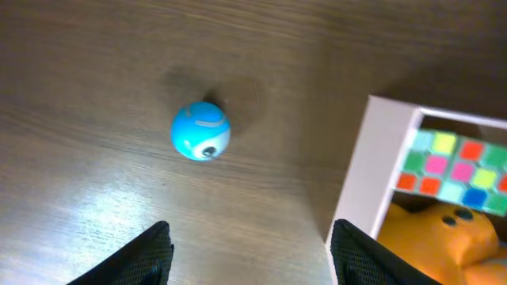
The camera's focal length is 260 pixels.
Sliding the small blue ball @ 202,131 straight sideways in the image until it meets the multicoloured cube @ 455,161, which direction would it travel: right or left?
right
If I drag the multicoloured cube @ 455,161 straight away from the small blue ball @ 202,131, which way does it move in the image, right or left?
right
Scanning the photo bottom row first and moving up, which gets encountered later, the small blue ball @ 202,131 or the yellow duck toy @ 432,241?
the small blue ball
